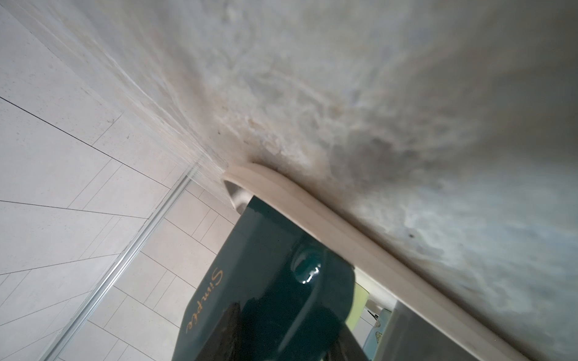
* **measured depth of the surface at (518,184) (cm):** 3.4
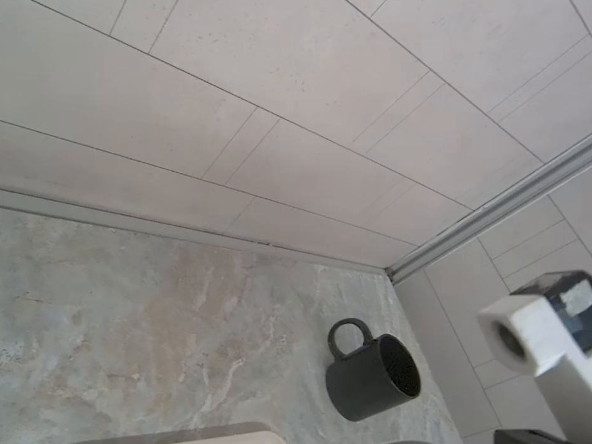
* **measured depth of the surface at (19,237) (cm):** 39.6
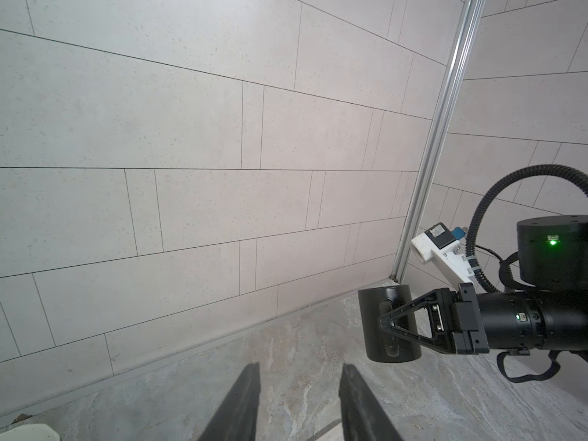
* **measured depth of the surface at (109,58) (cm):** 32.1
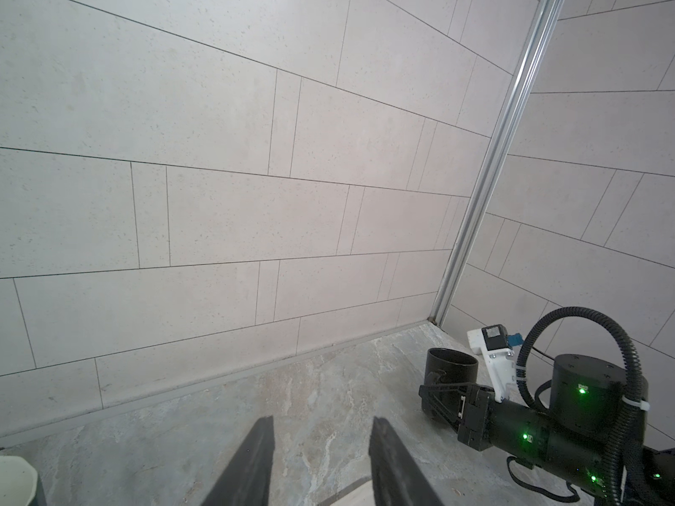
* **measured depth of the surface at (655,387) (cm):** 53.0
